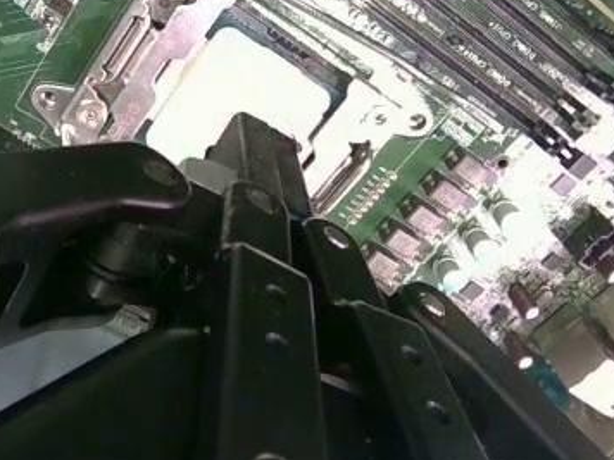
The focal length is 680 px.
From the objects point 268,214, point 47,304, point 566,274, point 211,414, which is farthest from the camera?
point 566,274

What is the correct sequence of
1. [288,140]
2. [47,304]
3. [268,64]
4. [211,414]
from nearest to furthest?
1. [211,414]
2. [47,304]
3. [288,140]
4. [268,64]

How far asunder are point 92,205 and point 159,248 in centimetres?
1.6

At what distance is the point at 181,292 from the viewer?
0.361 ft

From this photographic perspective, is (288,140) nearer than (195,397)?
No

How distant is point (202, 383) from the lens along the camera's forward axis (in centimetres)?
7.9

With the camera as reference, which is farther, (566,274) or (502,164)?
(566,274)

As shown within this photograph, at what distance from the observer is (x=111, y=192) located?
0.322 ft

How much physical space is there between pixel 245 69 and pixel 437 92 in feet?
0.194

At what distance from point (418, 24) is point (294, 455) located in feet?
0.502

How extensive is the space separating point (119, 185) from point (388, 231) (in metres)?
0.138

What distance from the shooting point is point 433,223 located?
0.226 meters

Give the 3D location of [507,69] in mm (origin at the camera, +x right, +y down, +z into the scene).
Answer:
(58, -47, 206)

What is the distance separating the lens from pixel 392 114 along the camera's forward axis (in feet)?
0.669

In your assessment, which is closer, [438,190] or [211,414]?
[211,414]

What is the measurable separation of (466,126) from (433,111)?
1.2cm

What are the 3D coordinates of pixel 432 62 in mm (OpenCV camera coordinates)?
(36, -49, 203)

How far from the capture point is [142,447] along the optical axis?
69 millimetres

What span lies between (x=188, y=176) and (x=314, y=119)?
0.079m

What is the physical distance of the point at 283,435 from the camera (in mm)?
71

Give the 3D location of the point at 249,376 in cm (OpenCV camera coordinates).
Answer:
(-0.6, 1.6, 7.6)

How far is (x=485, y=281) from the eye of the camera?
0.249 meters

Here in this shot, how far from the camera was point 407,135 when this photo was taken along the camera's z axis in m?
0.215
